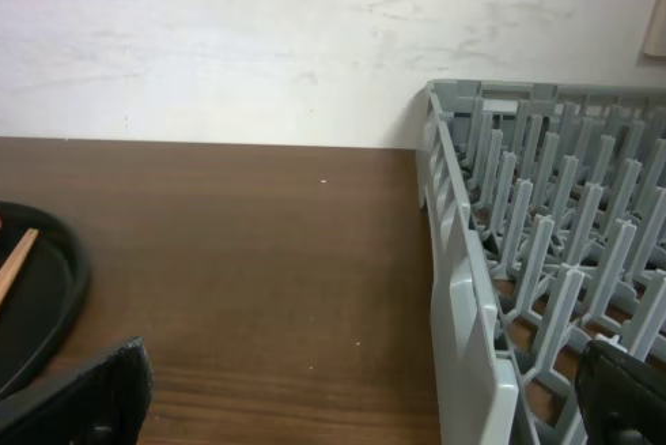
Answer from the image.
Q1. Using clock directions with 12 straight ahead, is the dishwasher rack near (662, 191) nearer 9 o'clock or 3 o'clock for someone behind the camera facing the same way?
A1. 3 o'clock

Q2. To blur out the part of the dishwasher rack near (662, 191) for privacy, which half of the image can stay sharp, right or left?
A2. left

